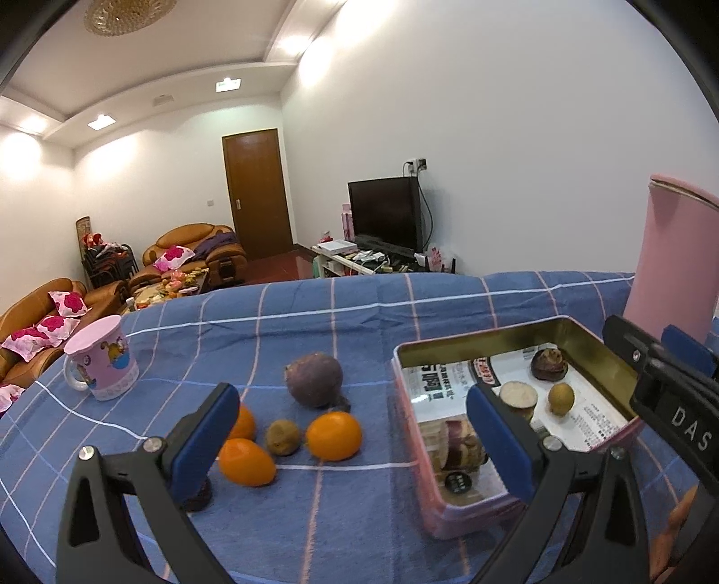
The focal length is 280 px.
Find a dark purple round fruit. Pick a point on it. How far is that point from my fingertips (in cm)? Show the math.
Where the fingertips would meet: at (351, 379), depth ≈ 13.1 cm
Dark purple round fruit: at (314, 380), depth ≈ 21.4 cm
Ahead = object depth - fingertip depth = 21.4 - 13.1 = 8.3 cm
Right of the fingertips ≈ -3.0 cm
Down from the fingertips ≈ 2.3 cm
Total distance = √(ahead² + right² + down²) = √(8.3² + (-3.0)² + 2.3²) = 9.1 cm
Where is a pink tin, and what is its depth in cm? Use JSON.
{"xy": [454, 507], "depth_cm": 9.6}
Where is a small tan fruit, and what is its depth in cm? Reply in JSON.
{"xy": [561, 398], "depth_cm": 16.7}
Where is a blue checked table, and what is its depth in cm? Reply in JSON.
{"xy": [341, 324], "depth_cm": 29.7}
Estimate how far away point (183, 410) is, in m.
0.226
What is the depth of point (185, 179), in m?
3.245
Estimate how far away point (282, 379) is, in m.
0.267
